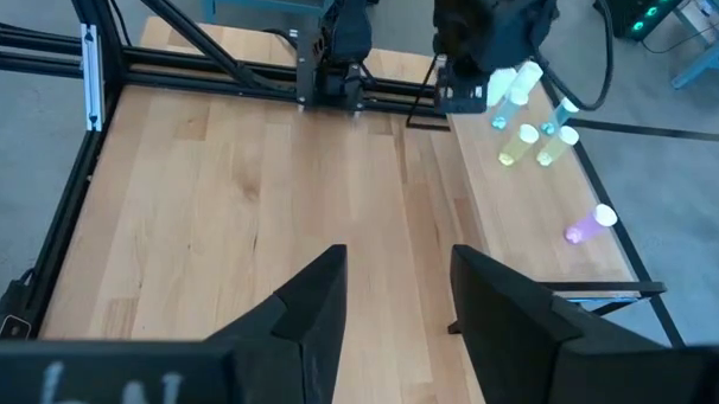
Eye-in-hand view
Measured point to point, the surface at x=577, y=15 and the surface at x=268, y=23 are 2.7 metres apart.
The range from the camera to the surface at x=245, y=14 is 2.1 metres.
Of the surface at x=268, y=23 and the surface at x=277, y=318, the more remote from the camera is the surface at x=268, y=23.
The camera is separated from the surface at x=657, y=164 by 2.4 metres.
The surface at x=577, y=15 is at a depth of 3.2 metres.
